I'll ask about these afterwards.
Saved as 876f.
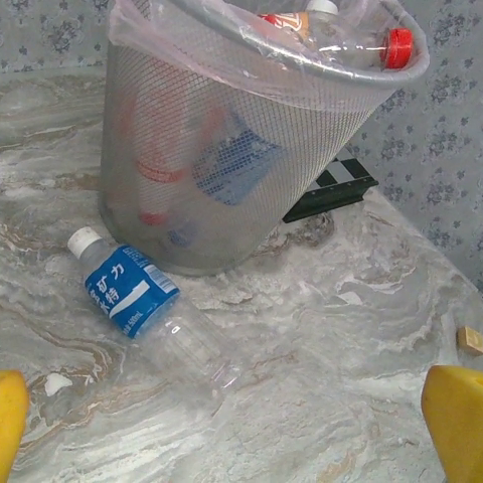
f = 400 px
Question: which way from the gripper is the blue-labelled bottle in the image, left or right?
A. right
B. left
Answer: B. left

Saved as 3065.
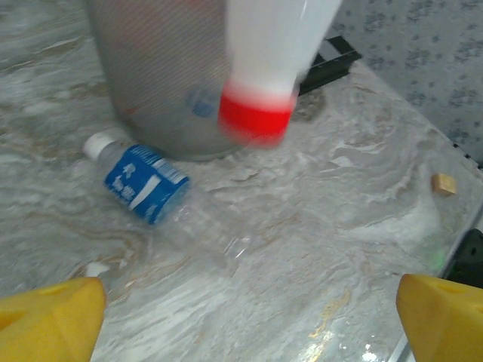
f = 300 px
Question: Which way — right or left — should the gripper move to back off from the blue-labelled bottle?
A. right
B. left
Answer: A. right

